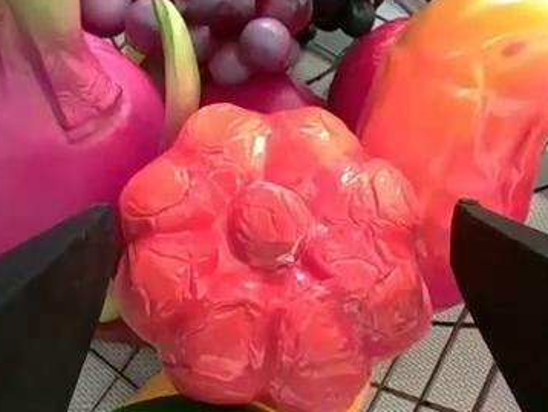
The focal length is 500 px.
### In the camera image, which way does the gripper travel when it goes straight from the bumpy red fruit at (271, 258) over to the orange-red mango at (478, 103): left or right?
Right.

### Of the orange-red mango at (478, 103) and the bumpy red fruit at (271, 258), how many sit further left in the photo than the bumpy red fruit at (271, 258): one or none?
None.

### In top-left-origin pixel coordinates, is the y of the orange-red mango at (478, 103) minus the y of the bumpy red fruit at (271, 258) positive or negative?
Negative.

